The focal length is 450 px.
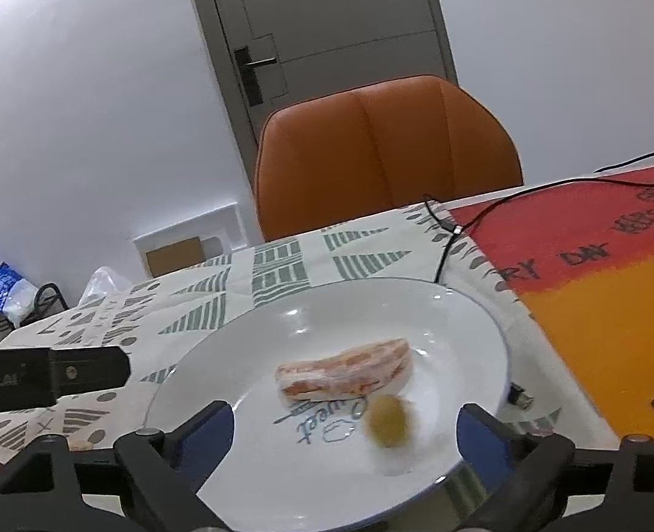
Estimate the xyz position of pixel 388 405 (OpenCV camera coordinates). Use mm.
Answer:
(31, 69, 216)

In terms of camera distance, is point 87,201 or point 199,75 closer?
point 199,75

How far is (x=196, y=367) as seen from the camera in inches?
11.29

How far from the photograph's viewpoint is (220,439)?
119 mm

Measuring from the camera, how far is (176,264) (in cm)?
176.7

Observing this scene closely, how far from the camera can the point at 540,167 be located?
4.006ft

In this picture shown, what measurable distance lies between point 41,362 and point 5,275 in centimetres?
205.9

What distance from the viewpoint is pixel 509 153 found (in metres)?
0.743

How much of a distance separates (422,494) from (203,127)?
5.545 feet

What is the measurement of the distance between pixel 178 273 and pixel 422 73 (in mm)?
1408

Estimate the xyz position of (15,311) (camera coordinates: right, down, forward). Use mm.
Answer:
(-1340, 166, 1594)

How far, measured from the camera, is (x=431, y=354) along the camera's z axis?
0.261m

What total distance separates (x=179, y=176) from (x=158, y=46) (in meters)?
0.533

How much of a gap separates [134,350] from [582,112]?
3.424 feet

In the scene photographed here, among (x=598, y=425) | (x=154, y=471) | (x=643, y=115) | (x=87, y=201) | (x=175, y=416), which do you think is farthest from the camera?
(x=87, y=201)

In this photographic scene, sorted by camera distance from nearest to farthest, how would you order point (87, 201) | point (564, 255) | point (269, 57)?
point (564, 255)
point (269, 57)
point (87, 201)

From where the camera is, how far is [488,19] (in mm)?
1195

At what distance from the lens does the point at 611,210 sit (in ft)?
1.377

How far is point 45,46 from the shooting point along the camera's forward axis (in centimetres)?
142.8

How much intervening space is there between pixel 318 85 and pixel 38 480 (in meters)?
1.704

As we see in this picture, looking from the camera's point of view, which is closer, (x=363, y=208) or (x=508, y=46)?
(x=363, y=208)

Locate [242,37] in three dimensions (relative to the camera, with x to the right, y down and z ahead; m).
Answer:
(-0.319, -0.859, 1.523)

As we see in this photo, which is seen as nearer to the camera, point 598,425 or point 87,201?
point 598,425
